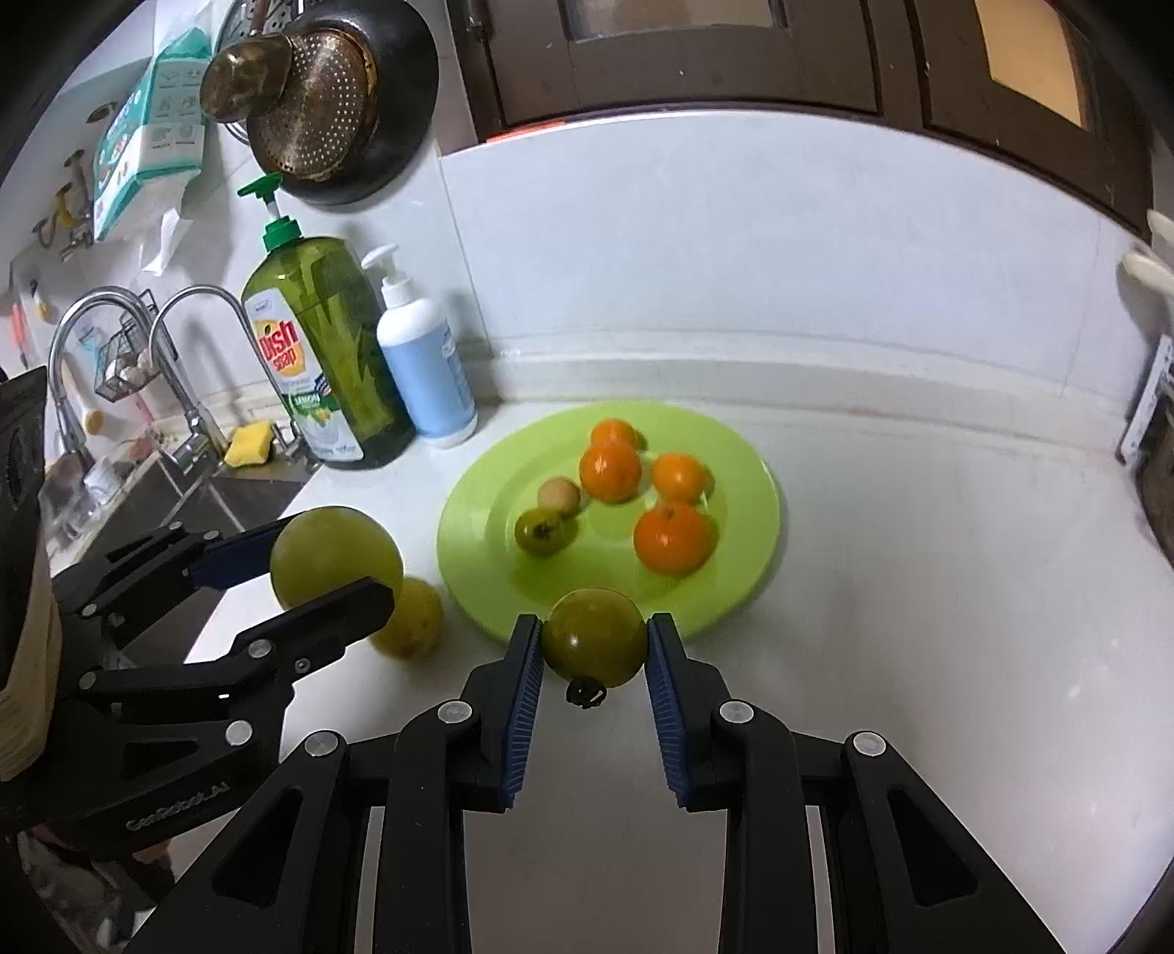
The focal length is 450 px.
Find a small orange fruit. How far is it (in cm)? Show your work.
Location: (670, 538)
Endpoints: (633, 538), (712, 538)
Span in the image = 712 - 633 = 79 px
Real span ≈ 4.3 cm
Depth = focal length * real span / span in the image = 450 * 4.3 / 79 = 24.5 cm
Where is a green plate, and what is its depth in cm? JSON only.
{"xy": [495, 581], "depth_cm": 26.2}
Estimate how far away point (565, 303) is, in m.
0.36
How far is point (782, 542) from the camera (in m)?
0.27
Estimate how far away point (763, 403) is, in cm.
36.7
